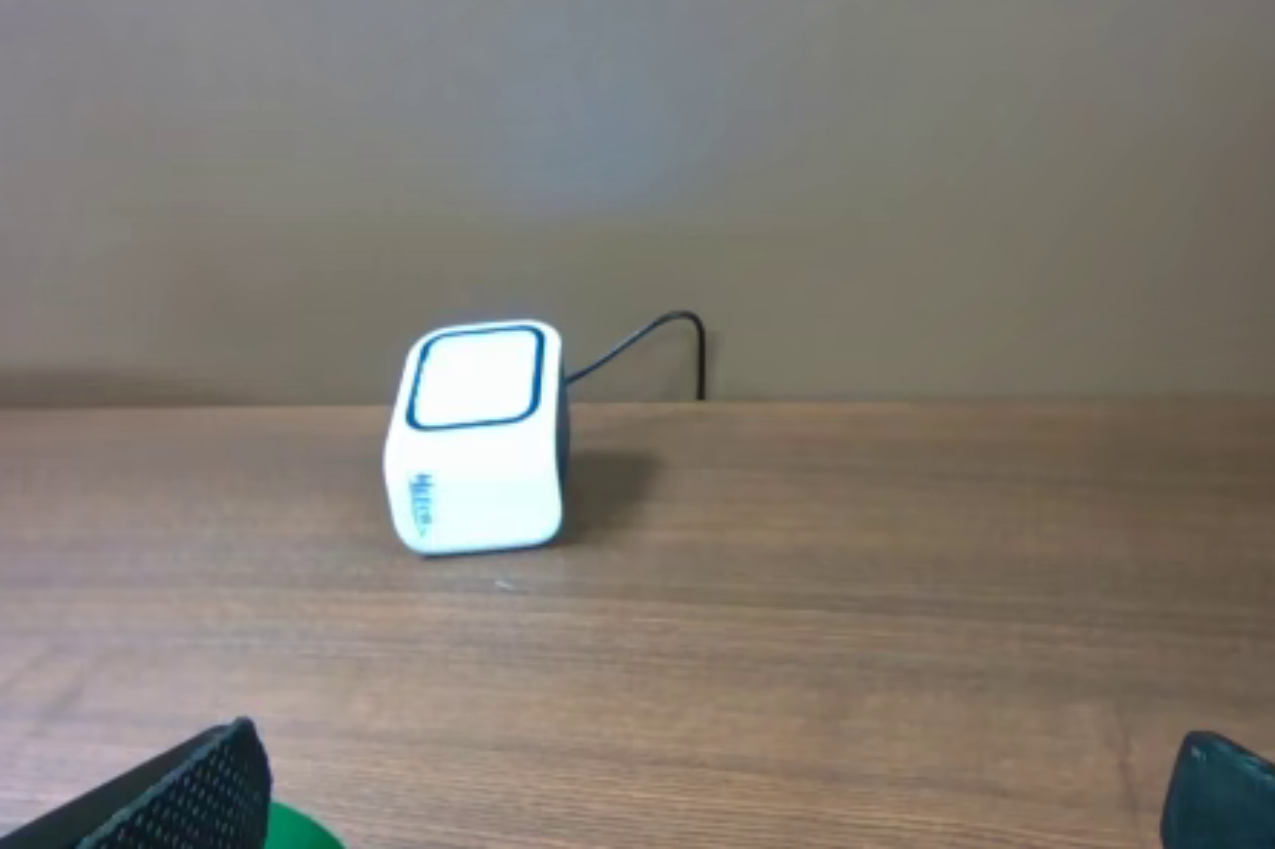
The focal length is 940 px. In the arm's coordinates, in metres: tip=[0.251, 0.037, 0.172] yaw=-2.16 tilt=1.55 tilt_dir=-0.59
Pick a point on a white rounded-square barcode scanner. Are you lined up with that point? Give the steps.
White rounded-square barcode scanner: pixel (479, 436)
Spot straight below the gripper: below the image
Offset right in the image ≈ -0.135 m
Offset up in the image ≈ 0.363 m
Image right, in the arm's axes = (cos(yaw), sin(yaw)) = (cos(-2.16), sin(-2.16)) = (-0.556, -0.831)
Image up, in the arm's axes = (-sin(yaw), cos(yaw)) = (0.831, -0.556)
Move = offset right * image right + offset up * image up = -0.135 * (-0.556, -0.831) + 0.363 * (0.831, -0.556) = (0.377, -0.090) m
Target = tip + move = (0.251, 0.037) + (0.377, -0.090) = (0.628, -0.053) m
Length of the move = sqrt(0.377^2 + (-0.090)^2) = 0.388 m
Lined up (within 0.02 m)? 0.388 >= 0.02, so no
